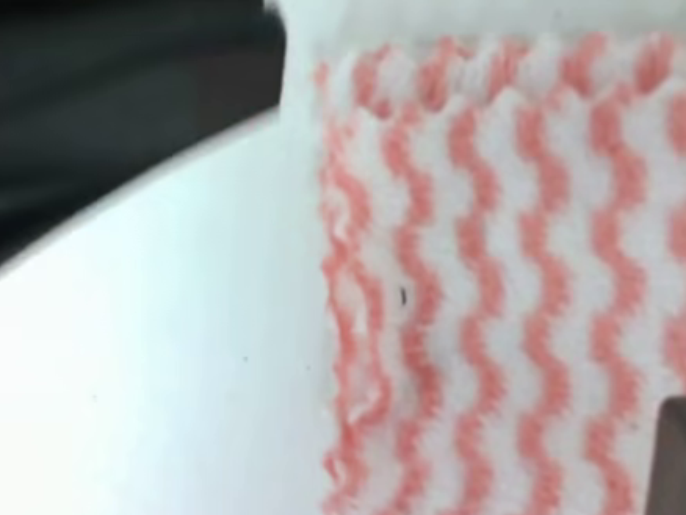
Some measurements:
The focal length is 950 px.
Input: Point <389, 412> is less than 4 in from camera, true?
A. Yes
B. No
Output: B
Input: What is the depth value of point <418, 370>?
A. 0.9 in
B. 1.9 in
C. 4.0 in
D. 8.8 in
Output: D
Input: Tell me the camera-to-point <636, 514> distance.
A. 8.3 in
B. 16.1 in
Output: A
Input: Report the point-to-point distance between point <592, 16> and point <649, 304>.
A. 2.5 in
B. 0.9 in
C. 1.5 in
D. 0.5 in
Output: A
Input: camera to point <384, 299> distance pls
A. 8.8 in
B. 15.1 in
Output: A
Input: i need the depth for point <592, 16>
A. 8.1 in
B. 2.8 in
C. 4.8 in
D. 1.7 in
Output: A
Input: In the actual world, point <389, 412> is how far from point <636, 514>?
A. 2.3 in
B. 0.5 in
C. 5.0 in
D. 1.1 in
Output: A
